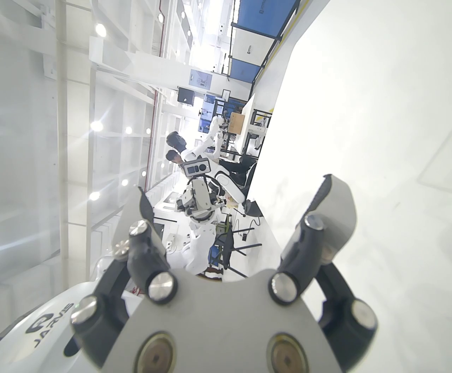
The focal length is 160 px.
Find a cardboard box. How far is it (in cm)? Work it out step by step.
Position in the image: (236, 122)
Endpoints: (234, 133), (238, 113)
Apparent size = √((238 - 234)² + (133 - 113)²) = 20 px
True size ≈ 22.7 cm
Depth = focal length · true size / apparent size = 160 · 22.7 / 20 = 181.6 cm
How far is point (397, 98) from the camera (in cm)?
18.2
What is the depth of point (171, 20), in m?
4.204
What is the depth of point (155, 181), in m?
5.735
